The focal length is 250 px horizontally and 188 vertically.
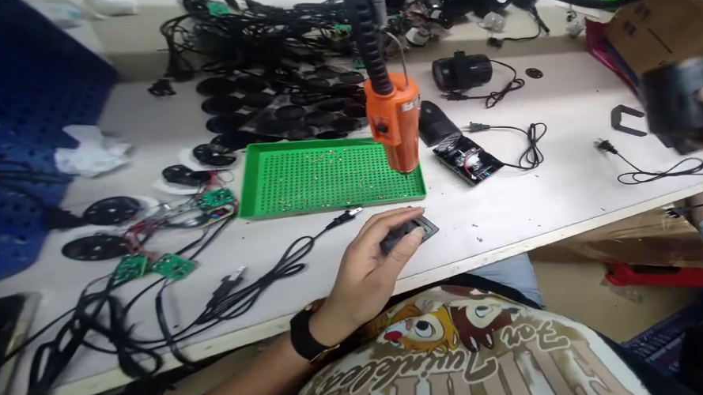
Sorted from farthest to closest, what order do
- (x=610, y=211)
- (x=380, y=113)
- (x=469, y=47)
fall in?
(x=469, y=47) > (x=610, y=211) > (x=380, y=113)

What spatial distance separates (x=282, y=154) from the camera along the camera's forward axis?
49.3 centimetres

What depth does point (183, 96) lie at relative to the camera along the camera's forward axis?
0.567 m

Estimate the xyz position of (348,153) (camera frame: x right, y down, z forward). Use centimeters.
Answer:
(-0.6, -9.7, 46.6)

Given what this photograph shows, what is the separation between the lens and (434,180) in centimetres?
42.2

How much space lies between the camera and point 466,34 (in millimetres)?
530

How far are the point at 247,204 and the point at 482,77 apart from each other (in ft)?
1.603

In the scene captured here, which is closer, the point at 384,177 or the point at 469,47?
the point at 384,177

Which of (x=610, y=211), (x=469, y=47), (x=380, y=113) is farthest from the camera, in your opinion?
(x=469, y=47)

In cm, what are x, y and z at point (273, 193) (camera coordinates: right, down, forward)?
(-10.5, -1.2, 47.3)

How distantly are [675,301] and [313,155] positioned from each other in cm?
155.9

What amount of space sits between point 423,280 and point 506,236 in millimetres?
151

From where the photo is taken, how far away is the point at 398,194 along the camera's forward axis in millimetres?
422

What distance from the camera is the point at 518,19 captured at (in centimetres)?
51.5

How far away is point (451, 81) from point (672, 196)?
0.540 m

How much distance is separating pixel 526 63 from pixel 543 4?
1.080 feet

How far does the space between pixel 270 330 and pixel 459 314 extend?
25.1 centimetres

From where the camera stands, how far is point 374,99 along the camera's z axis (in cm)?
15.6

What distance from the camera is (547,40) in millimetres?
489

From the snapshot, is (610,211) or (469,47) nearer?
(610,211)

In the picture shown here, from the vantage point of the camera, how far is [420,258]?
0.386 meters

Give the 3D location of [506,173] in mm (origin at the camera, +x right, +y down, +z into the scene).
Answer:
(264, -50, 400)

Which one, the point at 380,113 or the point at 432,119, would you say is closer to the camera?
the point at 380,113
